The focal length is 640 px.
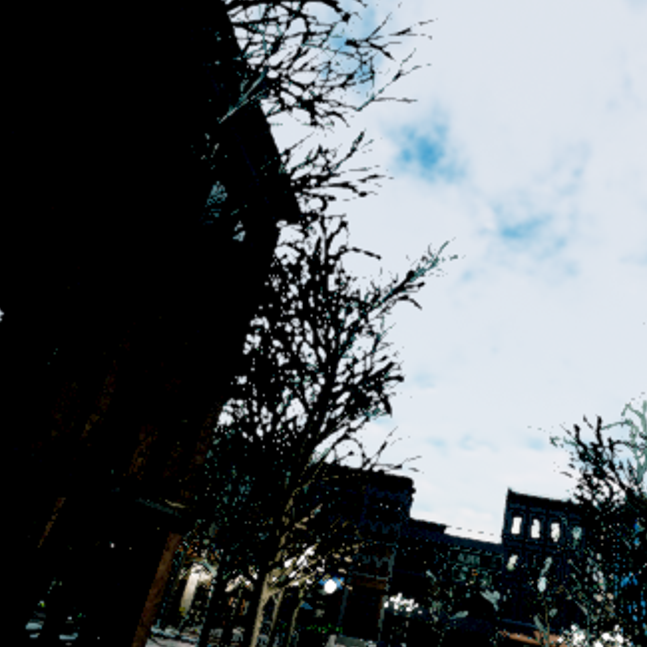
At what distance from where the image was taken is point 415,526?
189 ft

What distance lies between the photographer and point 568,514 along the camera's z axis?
51.5m

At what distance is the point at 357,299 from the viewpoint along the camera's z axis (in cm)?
1339

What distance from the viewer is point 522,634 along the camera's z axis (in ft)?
157

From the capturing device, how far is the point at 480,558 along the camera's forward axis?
20225 millimetres
